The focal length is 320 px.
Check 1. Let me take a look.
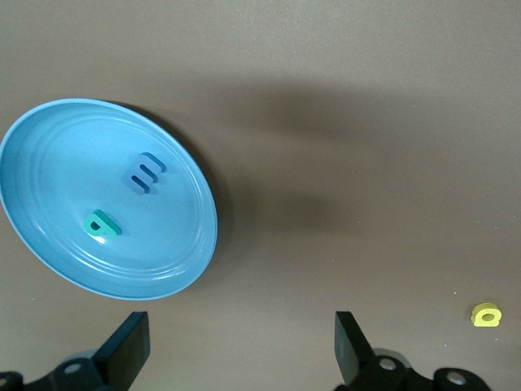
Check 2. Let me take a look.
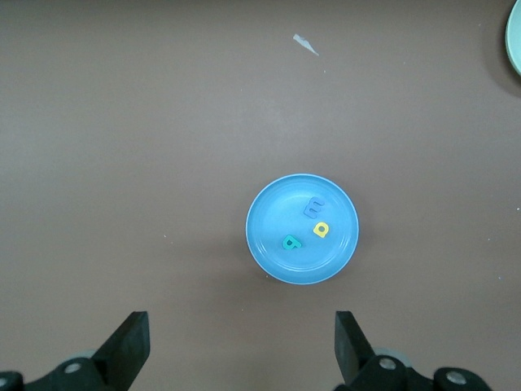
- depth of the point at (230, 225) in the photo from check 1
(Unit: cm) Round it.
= 30
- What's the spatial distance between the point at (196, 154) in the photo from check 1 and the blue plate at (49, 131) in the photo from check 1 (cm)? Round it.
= 12
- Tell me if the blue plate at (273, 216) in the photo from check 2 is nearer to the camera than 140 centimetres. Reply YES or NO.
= YES
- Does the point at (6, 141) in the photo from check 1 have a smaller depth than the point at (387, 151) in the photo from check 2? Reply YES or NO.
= YES
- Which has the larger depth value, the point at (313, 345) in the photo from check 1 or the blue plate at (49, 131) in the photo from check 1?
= point at (313, 345) in the photo from check 1
